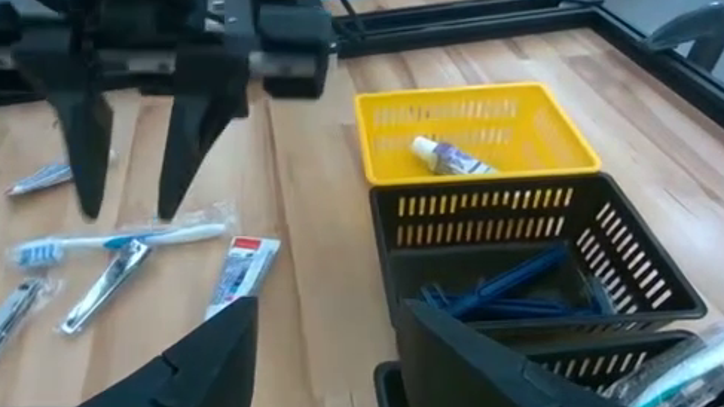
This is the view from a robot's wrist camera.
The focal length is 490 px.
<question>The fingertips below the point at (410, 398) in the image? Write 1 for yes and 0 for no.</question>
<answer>0</answer>
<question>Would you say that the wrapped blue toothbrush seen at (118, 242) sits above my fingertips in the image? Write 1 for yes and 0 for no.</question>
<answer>1</answer>
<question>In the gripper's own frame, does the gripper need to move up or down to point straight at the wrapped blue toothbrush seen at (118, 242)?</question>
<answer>down</answer>
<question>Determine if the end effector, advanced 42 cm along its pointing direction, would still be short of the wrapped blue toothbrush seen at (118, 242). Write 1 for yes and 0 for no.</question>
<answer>0</answer>
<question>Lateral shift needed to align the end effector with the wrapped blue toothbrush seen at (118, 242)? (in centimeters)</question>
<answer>left 14.1 cm</answer>
